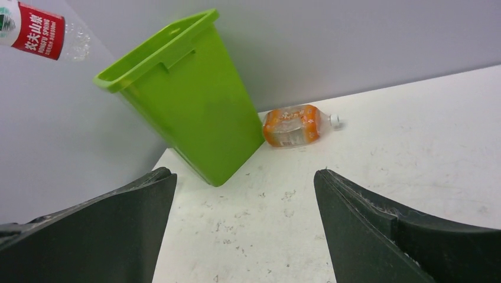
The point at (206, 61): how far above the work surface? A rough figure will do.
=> approximately 30 centimeters
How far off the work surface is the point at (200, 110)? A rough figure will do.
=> approximately 22 centimeters
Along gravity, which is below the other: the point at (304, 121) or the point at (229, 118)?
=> the point at (304, 121)
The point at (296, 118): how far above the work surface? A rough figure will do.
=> approximately 6 centimeters
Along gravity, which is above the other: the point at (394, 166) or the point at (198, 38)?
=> the point at (198, 38)
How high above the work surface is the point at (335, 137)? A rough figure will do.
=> approximately 0 centimeters
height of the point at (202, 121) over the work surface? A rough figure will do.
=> approximately 19 centimeters
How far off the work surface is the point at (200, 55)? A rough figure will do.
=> approximately 32 centimeters
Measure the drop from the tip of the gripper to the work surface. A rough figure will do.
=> approximately 36 centimeters
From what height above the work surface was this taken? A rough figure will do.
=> approximately 45 centimeters
